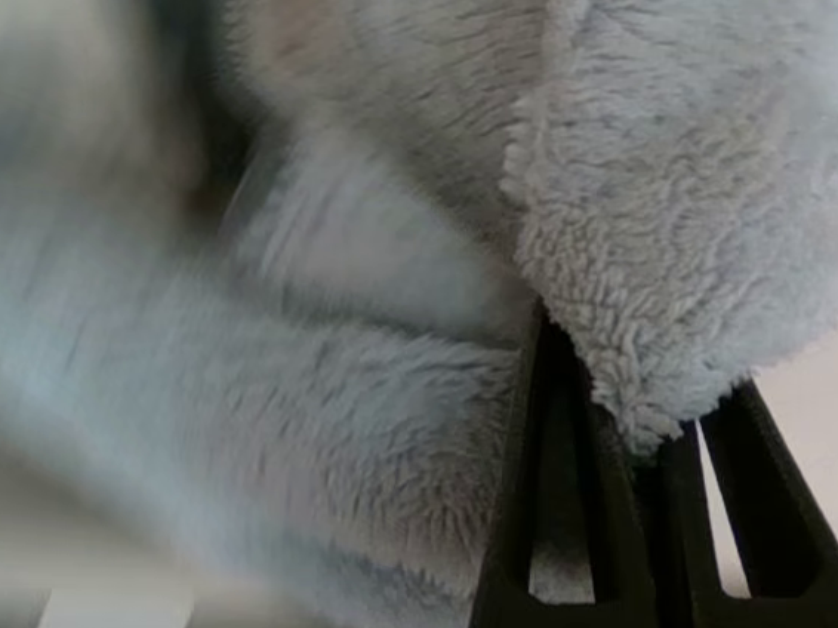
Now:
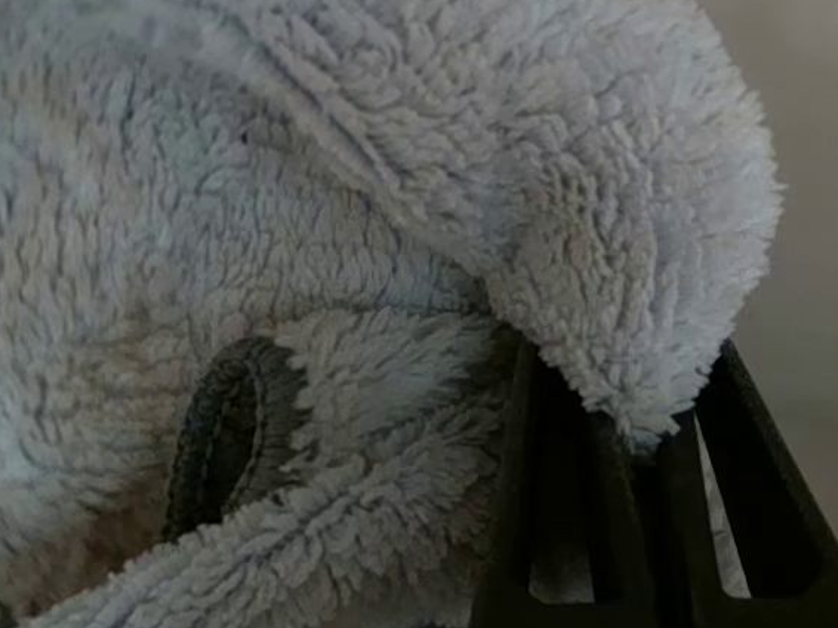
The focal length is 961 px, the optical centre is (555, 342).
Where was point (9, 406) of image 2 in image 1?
out of view
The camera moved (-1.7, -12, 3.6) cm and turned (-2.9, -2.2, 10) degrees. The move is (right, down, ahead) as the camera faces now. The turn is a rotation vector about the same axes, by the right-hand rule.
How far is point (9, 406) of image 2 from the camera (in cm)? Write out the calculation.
Same point in image 1: out of view, so can't triangulate
Estimated depth ≈ 12.8 cm
